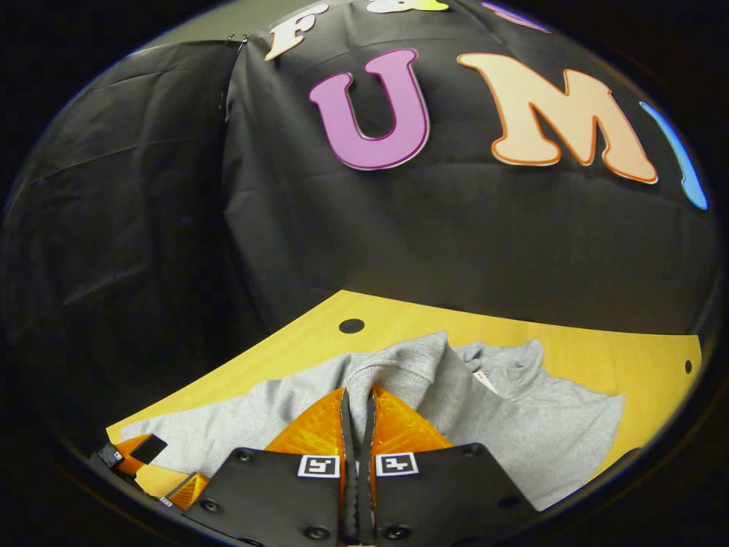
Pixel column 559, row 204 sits 12.7 in from the camera.
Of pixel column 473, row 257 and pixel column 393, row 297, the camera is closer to pixel column 473, row 257.
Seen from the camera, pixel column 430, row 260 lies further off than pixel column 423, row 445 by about 18.3 in.
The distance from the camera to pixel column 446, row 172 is 16.6 in.
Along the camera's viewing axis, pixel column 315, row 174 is 23.1 in out.
